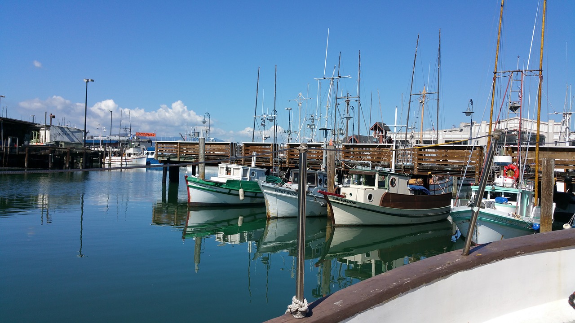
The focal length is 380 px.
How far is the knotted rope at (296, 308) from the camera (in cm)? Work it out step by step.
Edges: (304, 298), (294, 318)
Real size ~ 16.6 cm
Size in the image = sqrt((304 - 294)**2 + (318 - 298)**2) = 22 px
Depth = focal length * real size / size in the image = 380 * 16.6 / 22 = 286.7 cm
